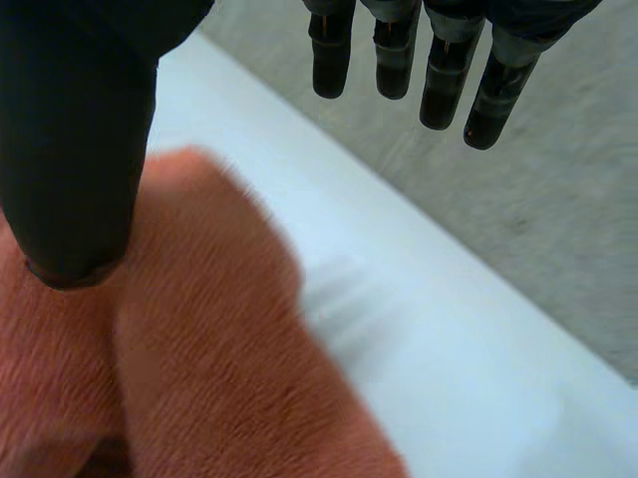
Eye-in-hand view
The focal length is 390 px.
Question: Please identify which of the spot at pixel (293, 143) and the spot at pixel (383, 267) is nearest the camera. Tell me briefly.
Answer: Pretty sure it's the spot at pixel (383, 267).

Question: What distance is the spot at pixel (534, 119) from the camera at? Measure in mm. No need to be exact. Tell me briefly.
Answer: Maybe 494 millimeters.

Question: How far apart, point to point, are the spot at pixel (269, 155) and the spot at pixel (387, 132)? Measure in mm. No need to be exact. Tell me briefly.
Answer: It's about 222 millimeters.

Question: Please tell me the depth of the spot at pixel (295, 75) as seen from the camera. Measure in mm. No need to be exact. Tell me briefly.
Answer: The spot at pixel (295, 75) sits about 695 millimeters away.

